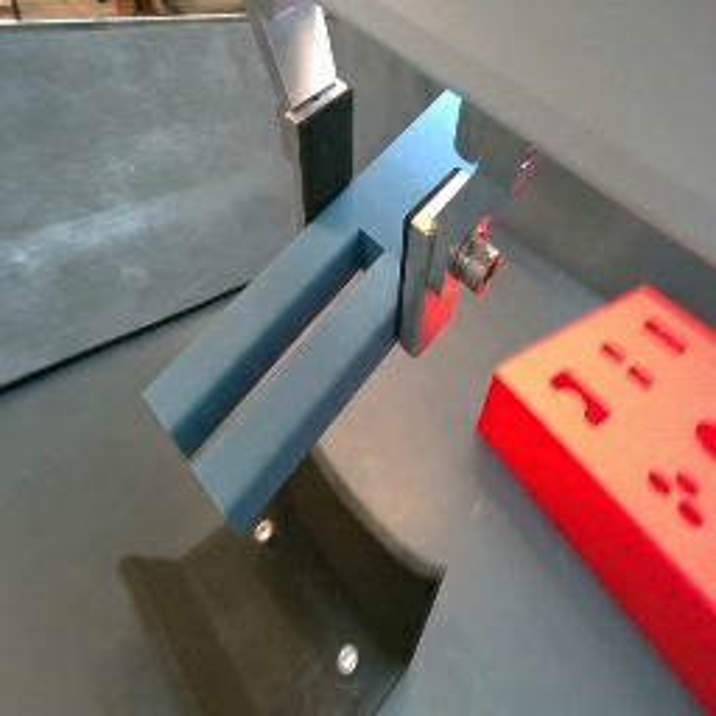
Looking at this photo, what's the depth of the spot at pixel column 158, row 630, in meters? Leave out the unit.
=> 0.20
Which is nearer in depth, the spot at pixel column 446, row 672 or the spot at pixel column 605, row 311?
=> spot at pixel column 446, row 672
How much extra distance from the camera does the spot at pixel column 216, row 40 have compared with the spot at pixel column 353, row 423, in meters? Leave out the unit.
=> 0.10
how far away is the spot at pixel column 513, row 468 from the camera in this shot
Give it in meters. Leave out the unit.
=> 0.34
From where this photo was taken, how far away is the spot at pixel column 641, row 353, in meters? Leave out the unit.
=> 0.37
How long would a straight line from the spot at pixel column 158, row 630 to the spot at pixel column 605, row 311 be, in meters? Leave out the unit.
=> 0.40
